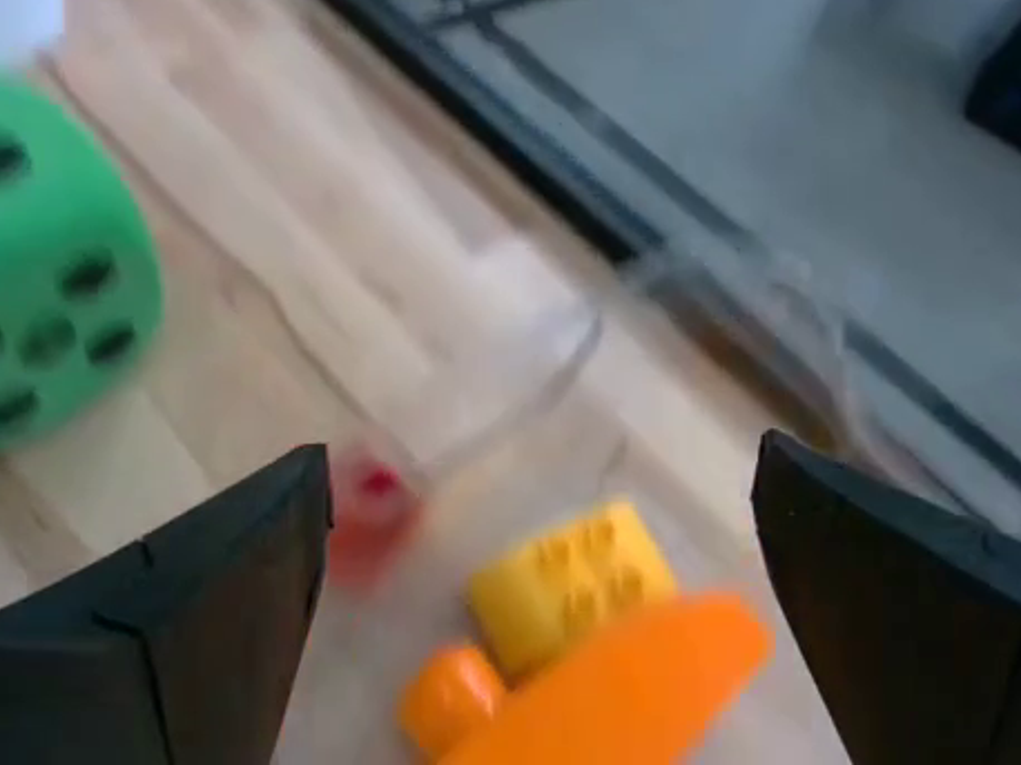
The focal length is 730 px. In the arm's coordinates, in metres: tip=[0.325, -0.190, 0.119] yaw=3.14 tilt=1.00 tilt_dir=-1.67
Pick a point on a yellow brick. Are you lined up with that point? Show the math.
Yellow brick: at (569, 580)
Where the gripper would land, going straight down: (466, 653)
Offset right in the image ≈ 0.030 m
Offset up in the image ≈ 0.021 m
Image right, in the arm's axes = (cos(yaw), sin(yaw)) = (cos(3.14), sin(3.14)) = (-1.000, 0.002)
Image up, in the arm's axes = (-sin(yaw), cos(yaw)) = (-0.002, -1.000)
Move = offset right · image right + offset up · image up = 0.030 · (-1.000, 0.002) + 0.021 · (-0.002, -1.000) = (-0.030, -0.021) m
Goal = tip + move = (0.325, -0.190) + (-0.030, -0.021) = (0.295, -0.211) m
Length of the move = √((-0.030)² + (-0.021)²) = 0.037 m
Lined up (within 0.02 m)? 0.037 ≥ 0.02, so no
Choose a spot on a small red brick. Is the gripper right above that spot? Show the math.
Small red brick: at (368, 509)
Where the gripper would land, going straight down: (466, 653)
Offset right in the image ≈ -0.029 m
Offset up in the image ≈ 0.048 m
Image right, in the arm's axes = (cos(yaw), sin(yaw)) = (cos(3.14), sin(3.14)) = (-1.000, 0.002)
Image up, in the arm's axes = (-sin(yaw), cos(yaw)) = (-0.002, -1.000)
Move = offset right · image right + offset up · image up = -0.029 · (-1.000, 0.002) + 0.048 · (-0.002, -1.000) = (0.029, -0.048) m
Goal = tip + move = (0.325, -0.190) + (0.029, -0.048) = (0.354, -0.238) m
Length of the move = √(0.029² + (-0.048)²) = 0.056 m
Lined up (within 0.02 m)? 0.056 ≥ 0.02, so no
